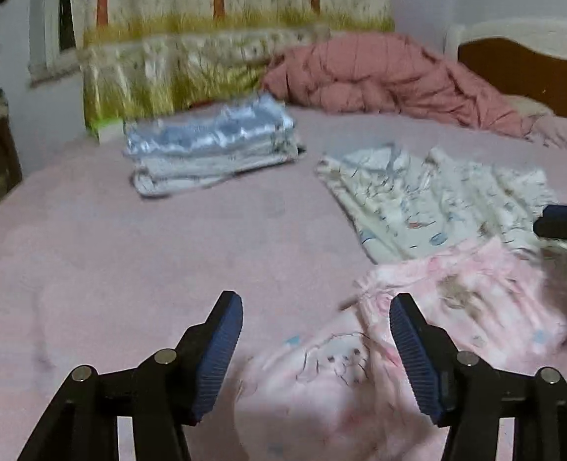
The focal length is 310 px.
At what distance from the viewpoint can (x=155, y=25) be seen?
2.922 feet

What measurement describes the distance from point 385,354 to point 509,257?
14.8 centimetres

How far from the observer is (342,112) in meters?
0.981

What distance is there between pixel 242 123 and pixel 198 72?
83.0 cm

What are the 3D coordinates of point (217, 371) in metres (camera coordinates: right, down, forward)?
(-0.021, 0.043, 0.086)

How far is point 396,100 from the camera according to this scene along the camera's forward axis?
38.92 inches

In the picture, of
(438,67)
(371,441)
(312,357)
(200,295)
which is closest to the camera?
(371,441)

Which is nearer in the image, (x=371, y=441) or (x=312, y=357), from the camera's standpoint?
(x=371, y=441)

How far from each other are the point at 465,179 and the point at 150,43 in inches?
44.82

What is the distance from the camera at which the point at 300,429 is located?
0.144m

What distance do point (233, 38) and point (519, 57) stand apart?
1.335 meters

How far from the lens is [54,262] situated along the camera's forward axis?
0.312 metres

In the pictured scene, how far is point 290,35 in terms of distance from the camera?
112.2cm

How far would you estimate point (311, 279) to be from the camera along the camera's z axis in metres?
0.280

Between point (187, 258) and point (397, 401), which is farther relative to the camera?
point (187, 258)

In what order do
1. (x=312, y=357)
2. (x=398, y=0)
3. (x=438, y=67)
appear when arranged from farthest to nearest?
(x=398, y=0)
(x=438, y=67)
(x=312, y=357)

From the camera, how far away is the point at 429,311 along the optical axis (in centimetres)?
18.6

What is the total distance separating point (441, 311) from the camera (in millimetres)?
185

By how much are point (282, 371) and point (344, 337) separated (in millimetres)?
46

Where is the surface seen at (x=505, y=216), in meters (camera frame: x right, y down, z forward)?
(0.288, -0.016, 0.320)

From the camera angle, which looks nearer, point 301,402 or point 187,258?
point 301,402

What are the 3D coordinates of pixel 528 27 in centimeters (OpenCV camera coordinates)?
(113.2, -96.0, 82.8)

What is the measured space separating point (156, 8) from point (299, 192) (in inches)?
40.18
